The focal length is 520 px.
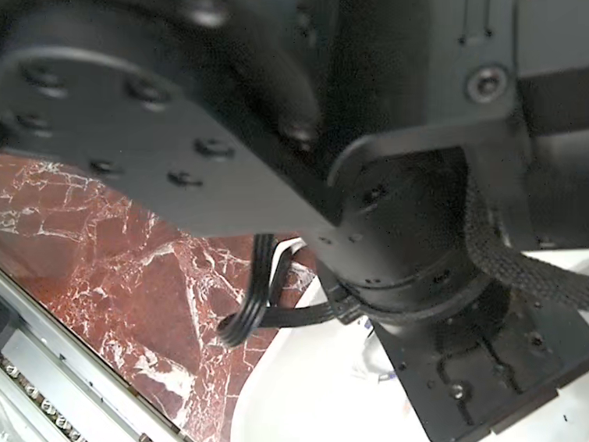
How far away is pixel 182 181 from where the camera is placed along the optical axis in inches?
3.51

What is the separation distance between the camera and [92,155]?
0.282 ft

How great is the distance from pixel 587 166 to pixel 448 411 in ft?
0.38

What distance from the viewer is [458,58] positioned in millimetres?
91

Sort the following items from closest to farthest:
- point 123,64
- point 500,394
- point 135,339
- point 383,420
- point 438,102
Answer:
point 123,64 < point 438,102 < point 500,394 < point 383,420 < point 135,339

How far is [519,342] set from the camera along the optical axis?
18.2 cm

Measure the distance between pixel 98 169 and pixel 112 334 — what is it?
0.37 m

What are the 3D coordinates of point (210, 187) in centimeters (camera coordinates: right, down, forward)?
(-1.4, -0.5, 8.8)

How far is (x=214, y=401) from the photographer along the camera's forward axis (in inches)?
14.96

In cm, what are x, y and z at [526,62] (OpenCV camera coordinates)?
(3.8, -2.4, 8.4)

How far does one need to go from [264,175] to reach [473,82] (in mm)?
39

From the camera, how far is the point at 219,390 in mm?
382

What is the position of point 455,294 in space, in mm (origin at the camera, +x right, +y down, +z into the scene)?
(49, 20, 158)

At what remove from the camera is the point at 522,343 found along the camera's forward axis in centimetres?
18.1

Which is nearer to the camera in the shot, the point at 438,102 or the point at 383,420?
the point at 438,102

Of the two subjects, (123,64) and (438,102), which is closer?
(123,64)

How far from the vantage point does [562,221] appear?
0.340ft

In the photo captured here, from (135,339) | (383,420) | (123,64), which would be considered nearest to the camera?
(123,64)

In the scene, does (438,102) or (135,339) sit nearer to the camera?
(438,102)

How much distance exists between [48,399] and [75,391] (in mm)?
24

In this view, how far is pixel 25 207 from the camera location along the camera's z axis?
19.96 inches

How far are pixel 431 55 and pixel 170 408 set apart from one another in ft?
1.15
